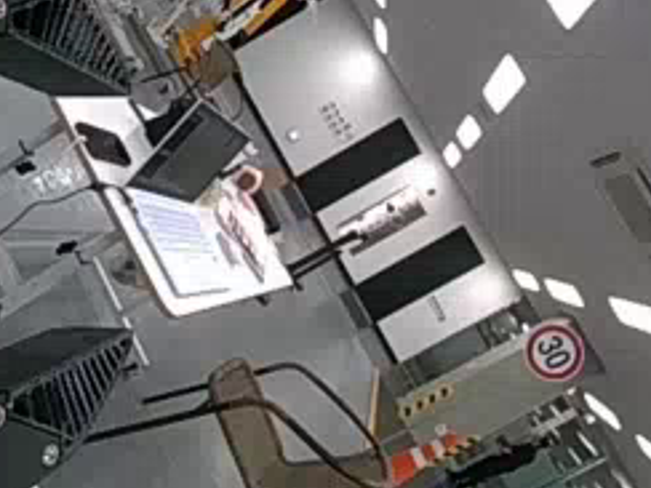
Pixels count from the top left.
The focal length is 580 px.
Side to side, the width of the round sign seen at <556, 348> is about 0.44m.
